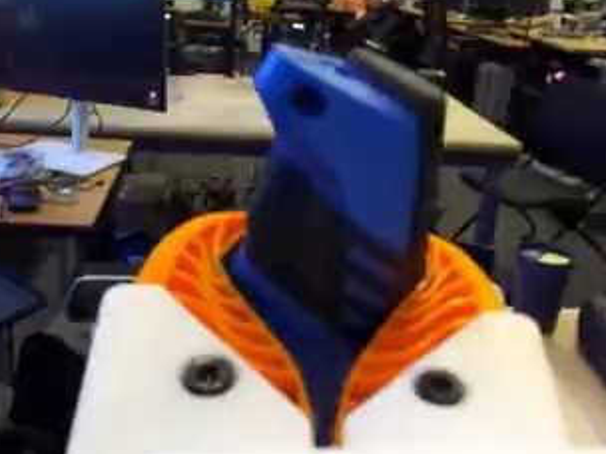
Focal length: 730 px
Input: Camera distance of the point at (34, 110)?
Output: ~205.1 centimeters.
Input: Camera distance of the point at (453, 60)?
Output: ~531.7 centimeters.
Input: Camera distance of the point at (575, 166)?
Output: ~280.0 centimeters.
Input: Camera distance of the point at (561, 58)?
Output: ~446.0 centimeters.
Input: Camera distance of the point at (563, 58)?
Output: ~441.6 centimeters.
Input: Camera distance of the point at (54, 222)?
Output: ~128.8 centimeters.
